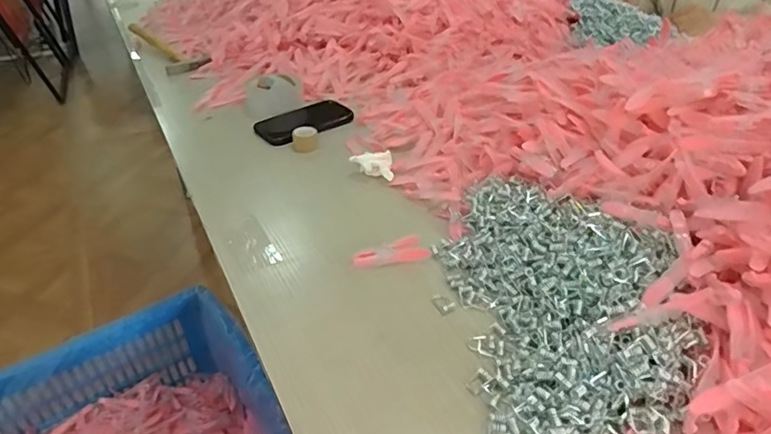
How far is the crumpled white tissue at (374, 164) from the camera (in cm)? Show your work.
Edges: (349, 160), (392, 160)
True span ≈ 5.8 cm
Span in pixels = 392 − 349 = 43 px
Focal length ≈ 500 px
Depth = focal length × true span ÷ span in pixels = 500 × 5.8 ÷ 43 = 67.4 cm
